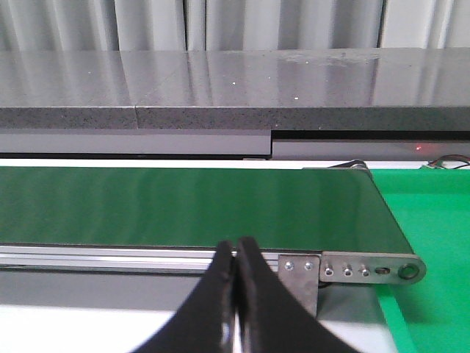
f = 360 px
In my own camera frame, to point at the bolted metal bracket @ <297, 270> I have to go down.
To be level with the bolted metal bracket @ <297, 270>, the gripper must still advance 151 mm.
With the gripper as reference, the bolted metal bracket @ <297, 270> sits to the right.
